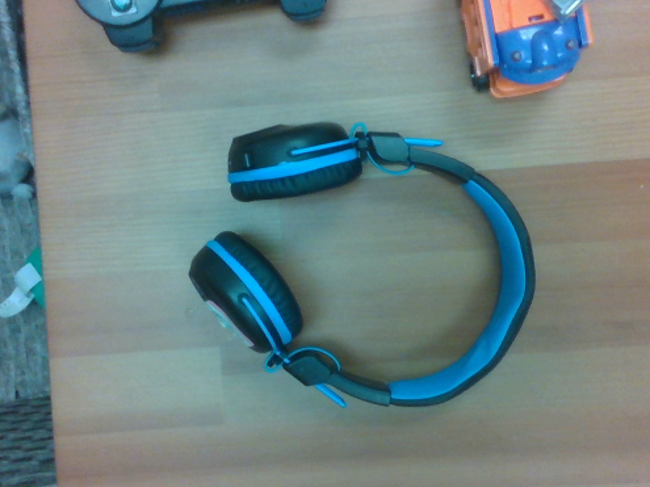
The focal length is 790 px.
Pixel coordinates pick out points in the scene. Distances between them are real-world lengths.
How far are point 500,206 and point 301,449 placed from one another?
166 millimetres

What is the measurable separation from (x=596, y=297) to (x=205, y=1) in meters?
0.254

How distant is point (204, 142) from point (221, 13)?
70 millimetres

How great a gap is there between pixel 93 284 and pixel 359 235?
0.473 feet

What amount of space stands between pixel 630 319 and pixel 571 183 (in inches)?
3.10

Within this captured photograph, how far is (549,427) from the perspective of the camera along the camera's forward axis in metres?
0.424

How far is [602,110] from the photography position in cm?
42.5

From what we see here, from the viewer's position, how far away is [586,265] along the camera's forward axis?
425mm

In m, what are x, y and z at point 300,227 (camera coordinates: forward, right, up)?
(0.427, -0.013, 0.008)

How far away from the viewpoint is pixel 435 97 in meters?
0.426

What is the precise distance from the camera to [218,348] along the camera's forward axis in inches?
16.83

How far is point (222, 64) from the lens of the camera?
1.406 feet

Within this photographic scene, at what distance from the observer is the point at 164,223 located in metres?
0.428

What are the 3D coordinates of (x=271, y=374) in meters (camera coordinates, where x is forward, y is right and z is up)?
(0.427, -0.029, -0.070)

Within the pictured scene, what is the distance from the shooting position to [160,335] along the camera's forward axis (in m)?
0.428

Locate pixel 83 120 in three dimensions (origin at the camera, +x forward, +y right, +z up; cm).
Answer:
(43.0, -12.9, 6.6)

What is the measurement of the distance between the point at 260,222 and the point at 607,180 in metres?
0.186

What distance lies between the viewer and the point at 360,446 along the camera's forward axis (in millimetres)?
425
